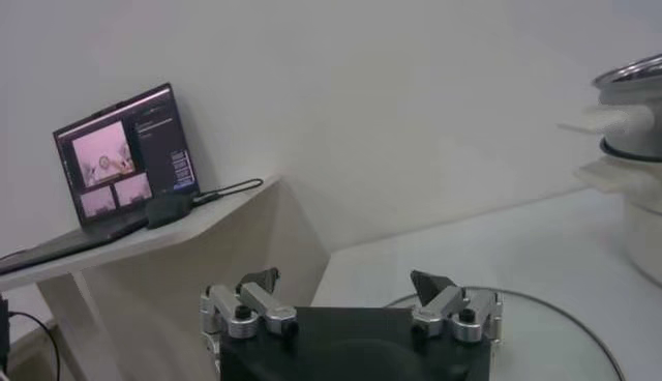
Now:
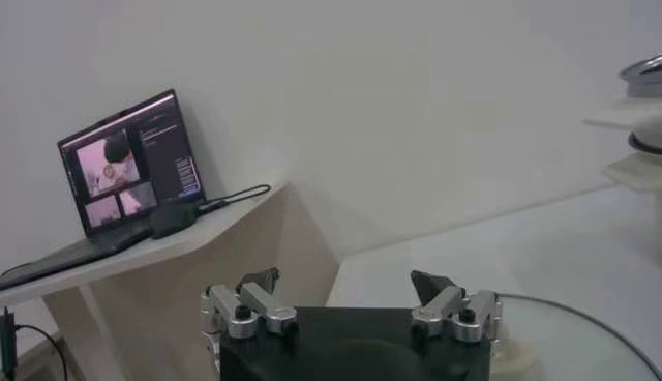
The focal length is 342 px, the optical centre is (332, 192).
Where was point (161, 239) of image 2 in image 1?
[155, 229]
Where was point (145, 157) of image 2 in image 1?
[140, 149]
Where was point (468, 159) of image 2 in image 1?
[455, 159]
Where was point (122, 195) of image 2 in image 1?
[117, 185]
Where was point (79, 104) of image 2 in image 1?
[75, 94]
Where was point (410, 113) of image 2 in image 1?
[400, 112]
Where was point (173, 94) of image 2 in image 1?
[169, 88]
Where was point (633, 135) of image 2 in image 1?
[604, 139]
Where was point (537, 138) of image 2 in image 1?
[522, 139]
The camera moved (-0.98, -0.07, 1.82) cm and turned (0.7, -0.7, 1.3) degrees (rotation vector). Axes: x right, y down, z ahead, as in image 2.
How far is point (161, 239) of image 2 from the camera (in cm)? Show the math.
Same point in image 1: (155, 229)
Lens distortion: small
Corrected for the turn = (155, 229) rotated by (-0.7, 0.7, -1.3) degrees = (161, 237)
Parallax in y = 237 − 239 = -2 px, too small to triangulate
Estimated depth ≈ 48.6 cm
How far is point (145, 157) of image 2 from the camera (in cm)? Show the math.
Same point in image 1: (140, 149)
Lens distortion: small
Corrected for the turn = (140, 149) rotated by (-0.7, 0.7, -1.3) degrees = (145, 158)
Parallax in y = 158 − 157 = 1 px, too small to triangulate
Estimated depth ≈ 75.2 cm
